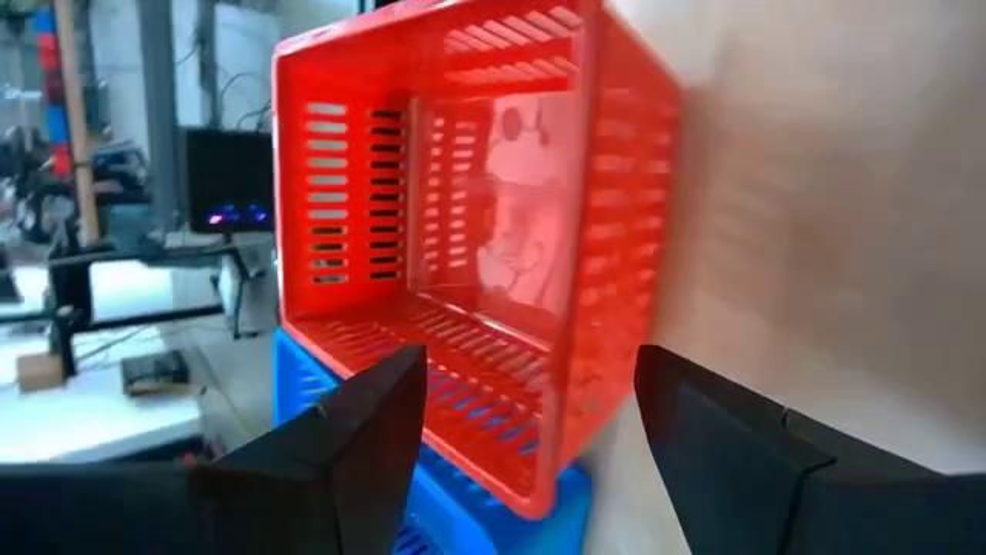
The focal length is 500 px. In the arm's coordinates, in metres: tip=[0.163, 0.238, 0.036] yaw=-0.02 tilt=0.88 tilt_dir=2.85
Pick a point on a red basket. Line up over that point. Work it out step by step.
Red basket: at (461, 232)
Where the gripper would land: (580, 358)
Error right in the picture ≈ -0.091 m
Error up in the picture ≈ 0.026 m
Picture right, in the arm's axes = (cos(yaw), sin(yaw)) = (cos(-0.02), sin(-0.02)) = (1.000, -0.020)
Picture up, in the arm's axes = (-sin(yaw), cos(yaw)) = (0.020, 1.000)
Move = error right × picture right + error up × picture up = -0.091 × (1.000, -0.020) + 0.026 × (0.020, 1.000) = (-0.090, 0.028) m
Target = tip + move = (0.163, 0.238) + (-0.090, 0.028) = (0.073, 0.266) m
Length of the move = √((-0.090)² + 0.028²) = 0.094 m
Lined up before the move (within 0.02 m)? 0.094 ≥ 0.02, so no
